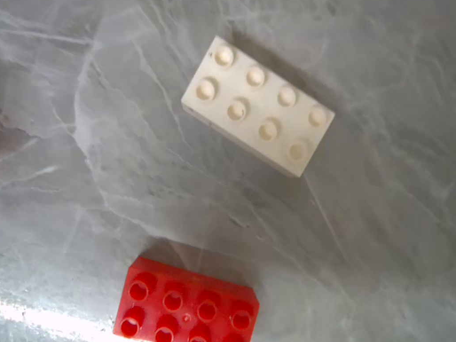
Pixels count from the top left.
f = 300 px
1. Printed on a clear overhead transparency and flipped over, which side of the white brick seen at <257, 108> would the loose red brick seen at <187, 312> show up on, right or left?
right
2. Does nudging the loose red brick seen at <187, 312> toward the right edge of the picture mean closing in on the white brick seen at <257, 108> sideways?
yes
